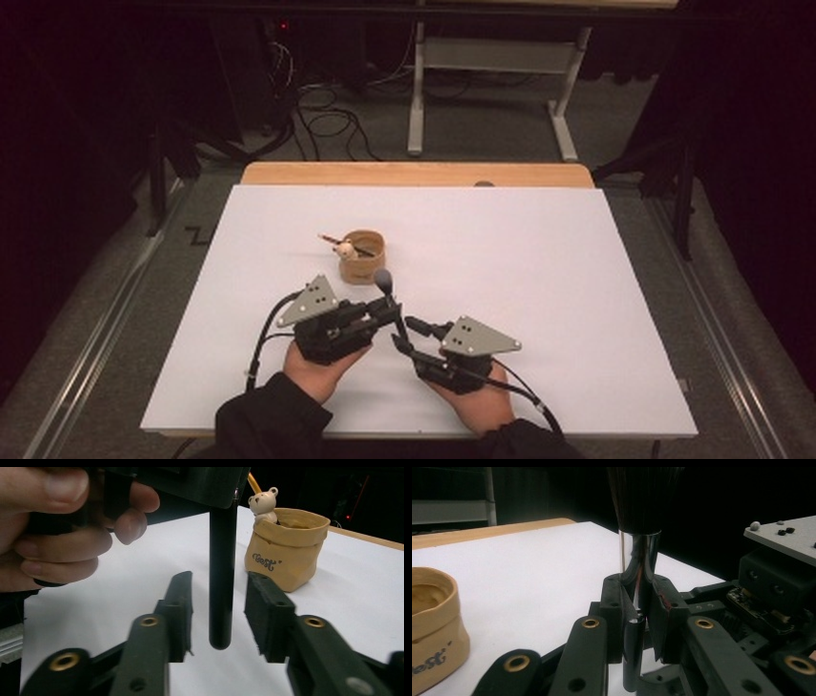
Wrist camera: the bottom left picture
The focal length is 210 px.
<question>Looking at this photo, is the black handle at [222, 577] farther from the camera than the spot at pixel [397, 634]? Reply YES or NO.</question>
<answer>NO.</answer>
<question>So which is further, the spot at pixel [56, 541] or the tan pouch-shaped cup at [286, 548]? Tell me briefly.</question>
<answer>The tan pouch-shaped cup at [286, 548] is deeper.</answer>
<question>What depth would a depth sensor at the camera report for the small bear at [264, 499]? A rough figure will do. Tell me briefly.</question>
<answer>I'd estimate 22 cm.</answer>
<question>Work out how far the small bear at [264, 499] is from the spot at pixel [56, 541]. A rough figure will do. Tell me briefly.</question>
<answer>My estimate is 19 cm.</answer>
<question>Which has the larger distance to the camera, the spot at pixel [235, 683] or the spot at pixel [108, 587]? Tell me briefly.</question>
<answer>I think the spot at pixel [108, 587].</answer>
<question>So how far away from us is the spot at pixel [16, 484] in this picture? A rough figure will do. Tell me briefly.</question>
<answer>Somewhere near 9 cm.</answer>
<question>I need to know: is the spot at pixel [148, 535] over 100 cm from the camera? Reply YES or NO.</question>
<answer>NO.</answer>
